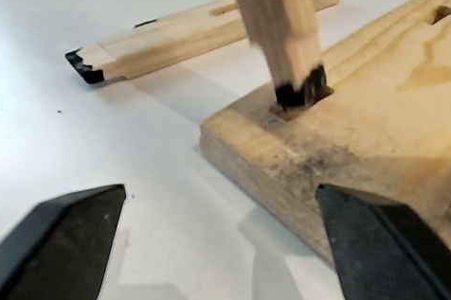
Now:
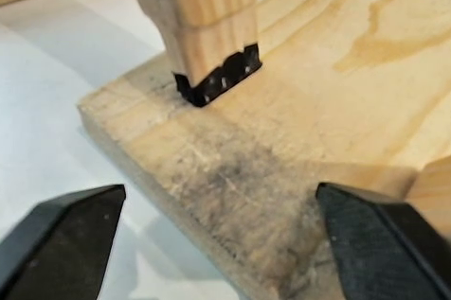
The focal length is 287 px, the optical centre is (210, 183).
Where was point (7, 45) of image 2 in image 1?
[142, 102]
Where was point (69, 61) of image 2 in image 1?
[186, 110]
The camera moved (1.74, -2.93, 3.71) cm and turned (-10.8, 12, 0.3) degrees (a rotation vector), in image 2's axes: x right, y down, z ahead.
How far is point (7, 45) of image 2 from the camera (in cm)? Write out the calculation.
Same point in image 1: (142, 102)
Lens distortion: small
Without the rotation = (142, 102) rotated by (10.8, -12, -0.3) degrees = (65, 30)
Disparity in x = 65 - 7 = 58 px
Pixels from centre = 65 - 210 = -145 px
Depth = (focal length * move right - pixels from centre * move ahead) / disparity = (287 * 1.74 - (-145) * 3.71) / 58 = (499.38 - (-537.95)) / 58 = 1037.33 / 58 = 17.9 cm
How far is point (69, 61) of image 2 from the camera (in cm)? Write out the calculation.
Same point in image 1: (186, 110)
Lens distortion: small
Without the rotation = (186, 110) rotated by (10.8, -12, -0.3) degrees = (119, 44)
Disparity in x = 119 - 69 = 50 px
Pixels from centre = 119 - 210 = -91 px
Depth = (focal length * move right - pixels from centre * move ahead) / disparity = (287 * 1.74 - (-91) * 3.71) / 50 = (499.38 - (-337.61)) / 50 = 836.99 / 50 = 16.7 cm
